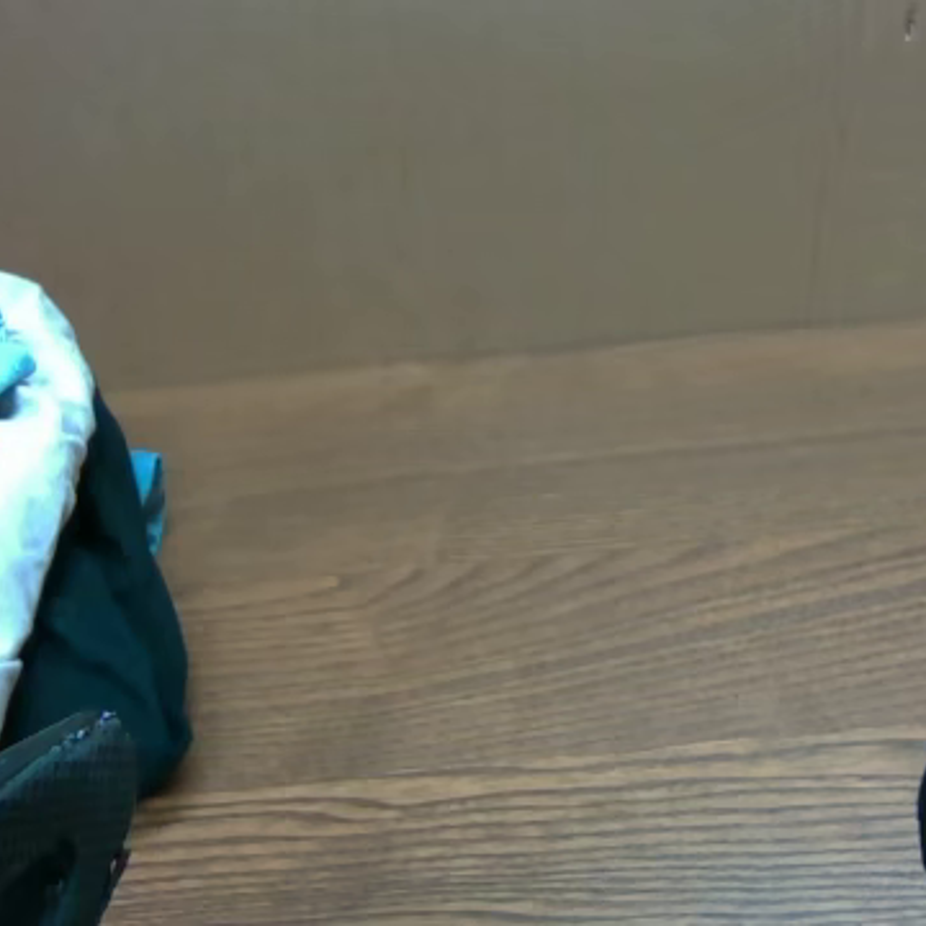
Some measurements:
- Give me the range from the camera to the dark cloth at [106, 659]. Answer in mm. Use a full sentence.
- The camera is separated from the dark cloth at [106, 659] by 277mm.
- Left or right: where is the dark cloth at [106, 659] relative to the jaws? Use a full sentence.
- Relative to the gripper, the dark cloth at [106, 659] is on the left.
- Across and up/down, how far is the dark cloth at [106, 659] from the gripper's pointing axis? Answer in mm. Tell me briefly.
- Shift 142mm left and 108mm down.
